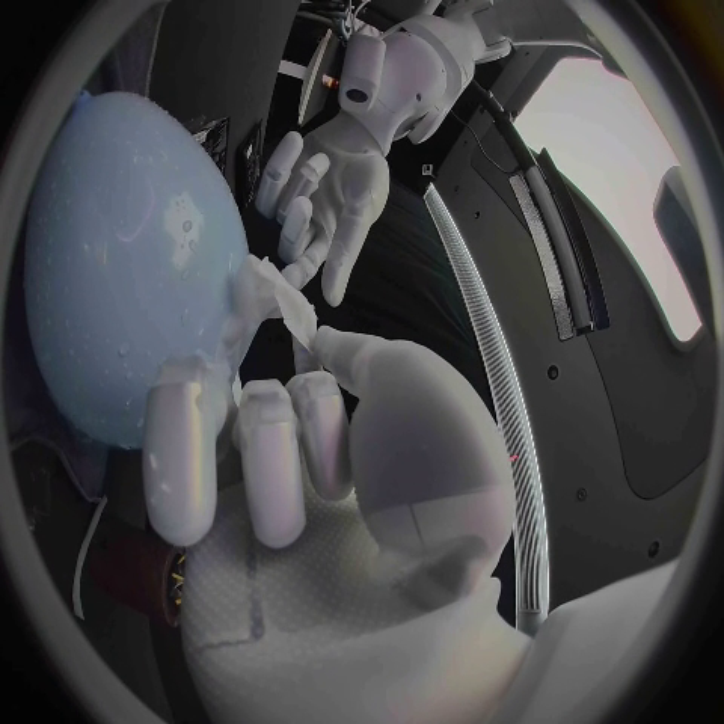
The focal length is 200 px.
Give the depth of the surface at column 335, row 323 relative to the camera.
The surface at column 335, row 323 sits about 881 millimeters away.
